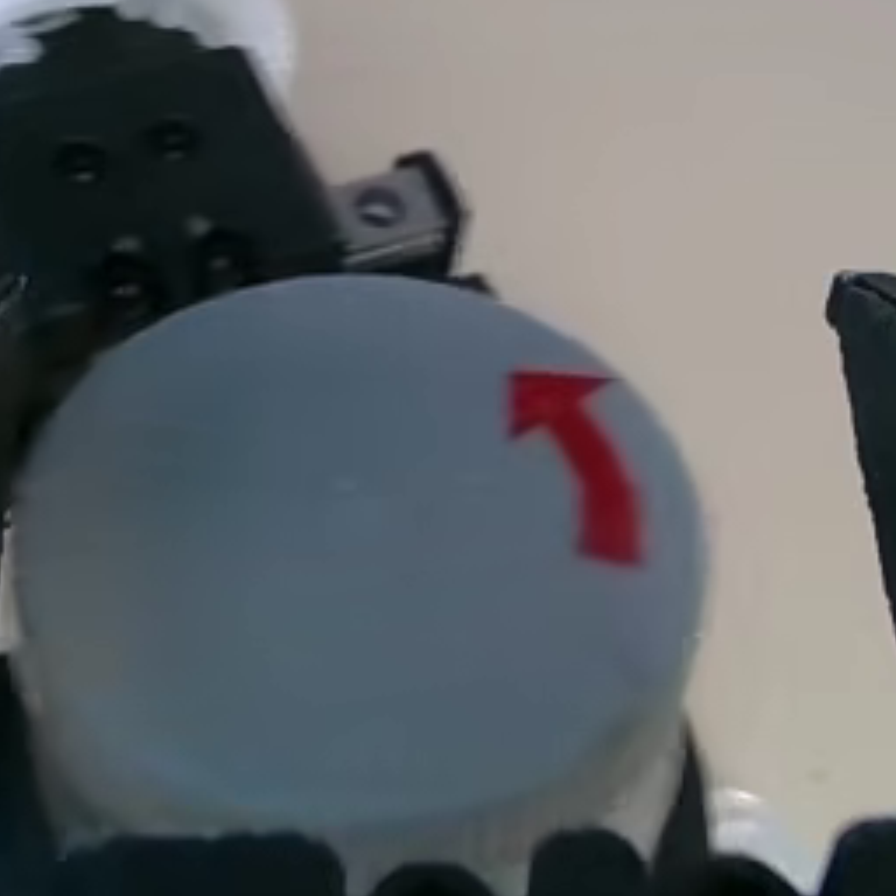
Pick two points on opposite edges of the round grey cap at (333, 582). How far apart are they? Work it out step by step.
True size ≈ 5.4 cm
Edge pixels: (15, 582), (701, 582)
Size in pixels = 701 − 15 = 686 px
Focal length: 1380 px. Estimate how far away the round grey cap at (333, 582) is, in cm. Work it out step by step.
Distance from the camera = focal length × true size ÷ size in pixels = 1380 × 5.4 ÷ 686 = 10.9 cm
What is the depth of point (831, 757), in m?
0.314
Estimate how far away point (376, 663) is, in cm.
10.1
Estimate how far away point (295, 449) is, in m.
0.115
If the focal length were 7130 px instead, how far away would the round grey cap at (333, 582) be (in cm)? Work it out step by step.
Distance from the camera = focal length × true size ÷ size in pixels = 7130 × 5.4 ÷ 686 = 56.1 cm
